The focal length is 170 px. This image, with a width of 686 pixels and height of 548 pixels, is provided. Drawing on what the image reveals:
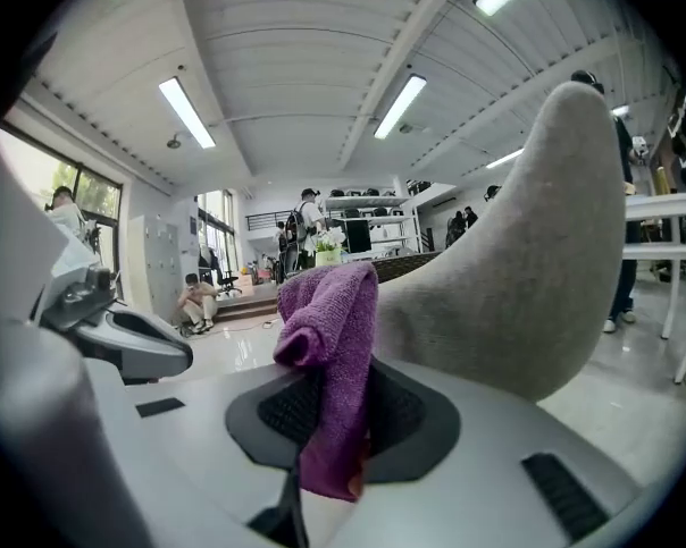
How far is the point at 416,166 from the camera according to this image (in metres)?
3.691

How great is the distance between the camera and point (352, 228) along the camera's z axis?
241.0cm

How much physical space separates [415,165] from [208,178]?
4816mm

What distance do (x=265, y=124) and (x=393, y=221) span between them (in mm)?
3039

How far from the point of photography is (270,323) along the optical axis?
7.429ft

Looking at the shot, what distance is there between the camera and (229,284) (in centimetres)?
463.0

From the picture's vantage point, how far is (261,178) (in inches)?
126.92

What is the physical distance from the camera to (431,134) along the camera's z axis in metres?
2.542

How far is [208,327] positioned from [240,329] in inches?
27.36

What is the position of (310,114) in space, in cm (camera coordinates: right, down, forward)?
(-49.9, -235.9, 197.0)

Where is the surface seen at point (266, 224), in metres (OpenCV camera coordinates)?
(-3.369, -2.181, 7.067)

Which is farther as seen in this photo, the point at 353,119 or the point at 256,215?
the point at 256,215

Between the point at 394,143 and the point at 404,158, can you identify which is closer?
the point at 394,143

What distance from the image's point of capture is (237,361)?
1.312 meters

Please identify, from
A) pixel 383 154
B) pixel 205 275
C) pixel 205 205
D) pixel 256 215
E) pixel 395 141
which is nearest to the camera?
pixel 395 141

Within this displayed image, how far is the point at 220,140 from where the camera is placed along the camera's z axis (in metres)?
2.006

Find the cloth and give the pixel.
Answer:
[331,357]

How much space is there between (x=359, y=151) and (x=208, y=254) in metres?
4.755
